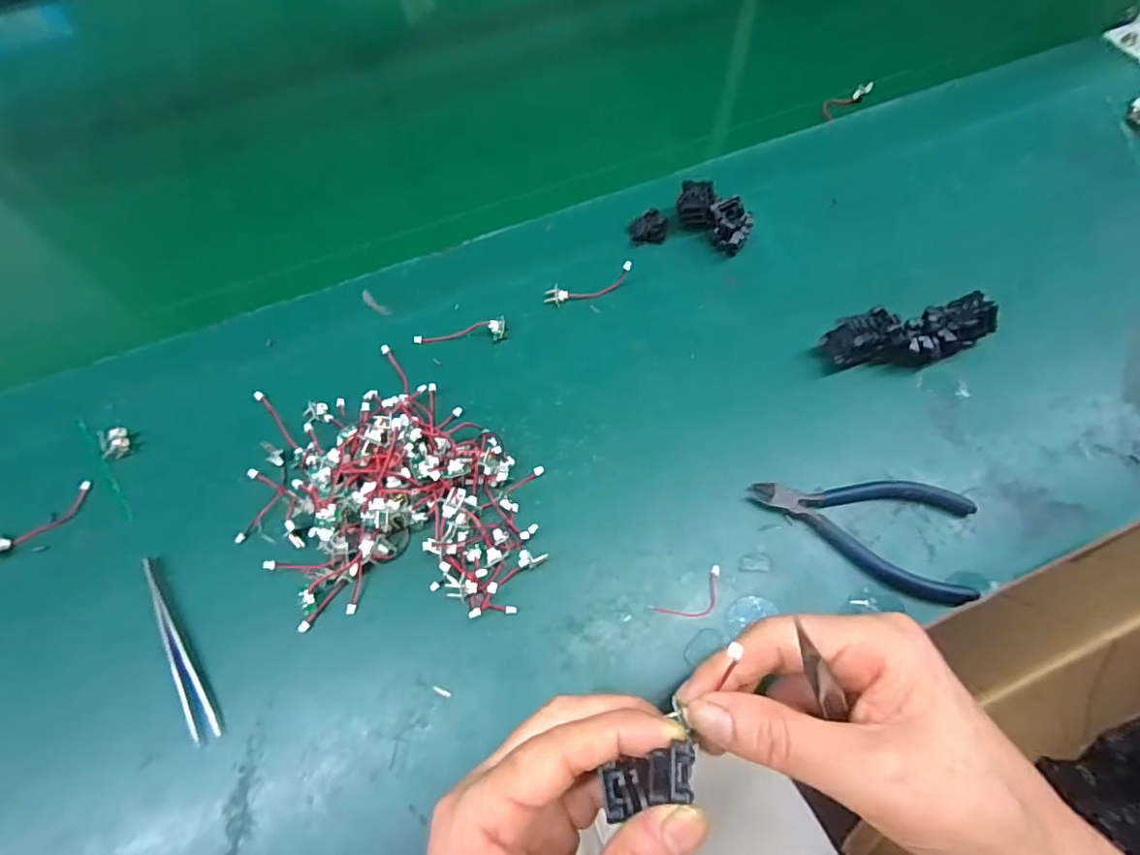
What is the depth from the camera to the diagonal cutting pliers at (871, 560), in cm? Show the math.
Edges: (747, 490), (979, 596)
True size parallel to the image plane ~ 14.3 cm
Size in the image = sqrt((979 - 747)**2 + (596 - 490)**2) = 255 px
Focal length ~ 560 px
Depth = focal length * true size / size in the image = 560 * 14.3 / 255 = 31.4 cm
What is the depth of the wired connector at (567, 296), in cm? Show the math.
Edges: (543, 302), (631, 269)
True size parallel to the image plane ~ 6.4 cm
Size in the image = sqrt((631 - 543)**2 + (302 - 269)**2) = 94 px
Depth = focal length * true size / size in the image = 560 * 6.4 / 94 = 38.1 cm
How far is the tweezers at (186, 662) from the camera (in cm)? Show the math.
Edges: (149, 557), (209, 735)
True size parallel to the image plane ~ 9.8 cm
Size in the image = sqrt((209 - 149)**2 + (735 - 557)**2) = 188 px
Depth = focal length * true size / size in the image = 560 * 9.8 / 188 = 29.2 cm
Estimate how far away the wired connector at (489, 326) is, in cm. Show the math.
Edges: (411, 342), (507, 324)
True size parallel to the image plane ~ 6.5 cm
Size in the image = sqrt((507 - 411)**2 + (342 - 324)**2) = 98 px
Depth = focal length * true size / size in the image = 560 * 6.5 / 98 = 37.1 cm
